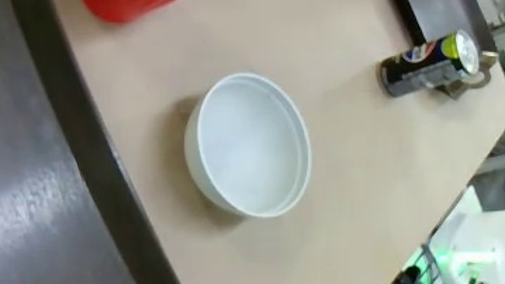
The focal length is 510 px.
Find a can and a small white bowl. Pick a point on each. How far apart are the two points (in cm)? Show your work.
Can: pixel (445, 61), depth ≈ 54.2 cm
Small white bowl: pixel (248, 155), depth ≈ 43.4 cm
Gap across the image ≈ 23.7 cm
Depth gap = 54.2 − 43.4 = 10.8 cm
Total distance = √(gap across the image² + depth gap²) = √(23.7² + 10.8²) = 26.0 cm
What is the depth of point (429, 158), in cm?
65.3
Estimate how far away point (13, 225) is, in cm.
30.2
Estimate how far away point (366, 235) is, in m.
0.54
